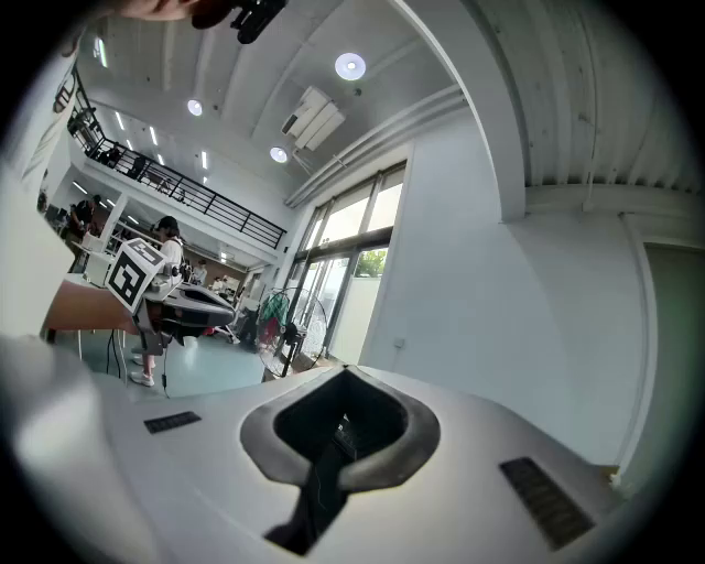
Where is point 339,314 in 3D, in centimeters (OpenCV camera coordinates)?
(-15.8, 48.6, 256.0)

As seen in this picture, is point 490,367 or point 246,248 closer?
point 490,367

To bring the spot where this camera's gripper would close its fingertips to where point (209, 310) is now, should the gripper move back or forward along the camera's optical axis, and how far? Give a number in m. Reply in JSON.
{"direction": "forward", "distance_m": 0.076}

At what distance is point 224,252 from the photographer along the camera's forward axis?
202.08 inches

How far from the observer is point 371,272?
2450 mm

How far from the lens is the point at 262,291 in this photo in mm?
4553

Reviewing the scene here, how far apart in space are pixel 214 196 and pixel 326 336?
16.717 ft

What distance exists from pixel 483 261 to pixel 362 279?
1.657 metres

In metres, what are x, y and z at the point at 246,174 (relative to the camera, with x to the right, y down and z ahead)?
(-3.342, -3.510, 4.290)

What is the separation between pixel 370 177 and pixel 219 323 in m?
4.149

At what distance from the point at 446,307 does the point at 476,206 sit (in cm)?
101.7

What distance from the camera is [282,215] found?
5.241 metres

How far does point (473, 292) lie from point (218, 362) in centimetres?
325.0

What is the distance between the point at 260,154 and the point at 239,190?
4.155 ft

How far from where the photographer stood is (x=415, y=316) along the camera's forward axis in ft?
4.495

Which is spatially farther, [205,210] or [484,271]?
[205,210]

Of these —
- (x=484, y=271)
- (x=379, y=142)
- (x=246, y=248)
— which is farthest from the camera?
(x=246, y=248)

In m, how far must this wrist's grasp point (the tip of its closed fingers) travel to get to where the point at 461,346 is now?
1.284

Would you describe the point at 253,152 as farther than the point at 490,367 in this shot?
Yes

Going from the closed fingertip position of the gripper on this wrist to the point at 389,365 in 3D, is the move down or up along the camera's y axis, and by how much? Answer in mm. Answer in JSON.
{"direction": "down", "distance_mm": 669}

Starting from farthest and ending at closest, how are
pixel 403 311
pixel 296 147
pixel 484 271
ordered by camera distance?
pixel 296 147 > pixel 403 311 > pixel 484 271

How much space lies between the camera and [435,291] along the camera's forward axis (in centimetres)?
132.1

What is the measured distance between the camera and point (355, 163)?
10.898 ft

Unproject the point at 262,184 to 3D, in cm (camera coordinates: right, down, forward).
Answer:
(-289.7, -328.9, 469.0)

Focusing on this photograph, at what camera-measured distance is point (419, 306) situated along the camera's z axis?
138.2 centimetres

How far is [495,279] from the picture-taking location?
1.002m

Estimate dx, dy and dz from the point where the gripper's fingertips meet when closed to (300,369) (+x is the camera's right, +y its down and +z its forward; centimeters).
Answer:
(-62.1, 103.6, 181.3)
